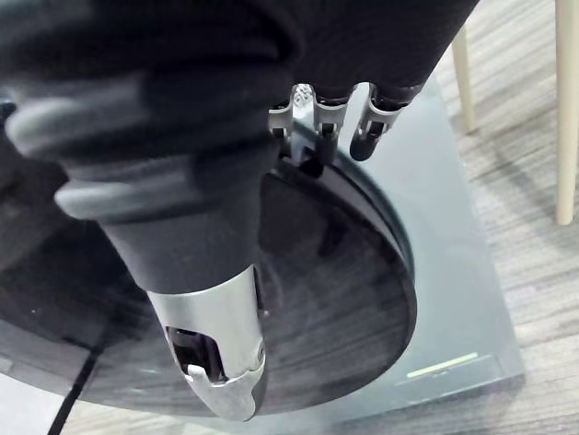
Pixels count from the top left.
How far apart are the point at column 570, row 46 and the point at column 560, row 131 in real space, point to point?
5.5 inches.

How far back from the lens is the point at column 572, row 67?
13.7 inches.

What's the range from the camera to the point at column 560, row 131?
16.9 inches.

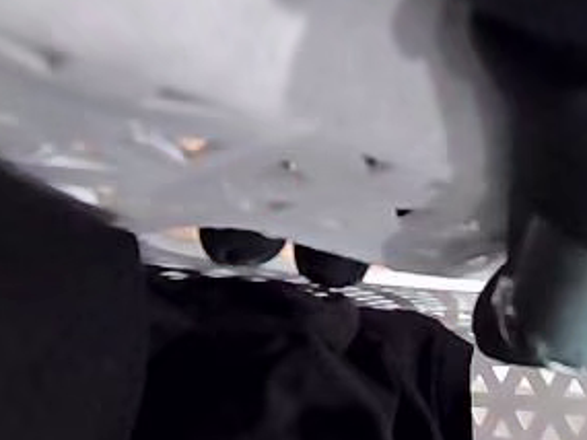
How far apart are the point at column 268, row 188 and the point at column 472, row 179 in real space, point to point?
1.0 inches.

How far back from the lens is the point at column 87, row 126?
2.8 inches.

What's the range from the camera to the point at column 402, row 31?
2.5 inches.

